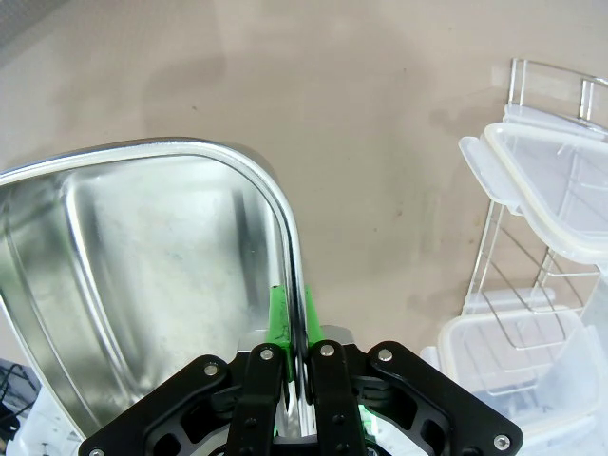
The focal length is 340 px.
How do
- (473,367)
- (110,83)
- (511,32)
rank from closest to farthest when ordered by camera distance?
1. (511,32)
2. (110,83)
3. (473,367)

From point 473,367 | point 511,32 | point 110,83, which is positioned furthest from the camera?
point 473,367

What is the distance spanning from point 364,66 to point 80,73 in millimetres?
256

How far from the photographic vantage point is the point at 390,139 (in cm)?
26.2

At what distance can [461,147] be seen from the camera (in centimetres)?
24.5

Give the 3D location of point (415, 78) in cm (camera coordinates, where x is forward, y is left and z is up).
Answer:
(23.9, -8.3, 12.0)

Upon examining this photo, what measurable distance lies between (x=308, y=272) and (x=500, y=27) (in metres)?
0.28

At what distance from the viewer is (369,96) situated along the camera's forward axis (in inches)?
9.76

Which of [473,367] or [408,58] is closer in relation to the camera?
[408,58]

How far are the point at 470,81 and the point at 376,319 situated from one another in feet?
0.79

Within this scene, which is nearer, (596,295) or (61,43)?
(61,43)

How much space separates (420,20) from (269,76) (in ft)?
0.41

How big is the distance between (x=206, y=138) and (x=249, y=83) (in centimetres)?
5.8

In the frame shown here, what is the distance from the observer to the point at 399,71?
9.37 inches

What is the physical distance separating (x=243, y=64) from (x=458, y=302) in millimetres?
302

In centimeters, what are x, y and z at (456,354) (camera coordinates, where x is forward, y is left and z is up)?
(29.7, -14.3, -11.6)

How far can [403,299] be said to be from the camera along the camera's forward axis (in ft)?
1.08

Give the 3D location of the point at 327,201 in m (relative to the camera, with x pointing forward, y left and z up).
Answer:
(0.288, -0.016, 0.027)

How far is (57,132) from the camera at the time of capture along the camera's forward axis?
274 mm

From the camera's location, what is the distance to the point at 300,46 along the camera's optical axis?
9.18 inches

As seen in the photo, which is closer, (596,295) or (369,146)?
(369,146)

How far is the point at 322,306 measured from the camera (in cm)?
33.7

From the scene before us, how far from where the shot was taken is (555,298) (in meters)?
0.33
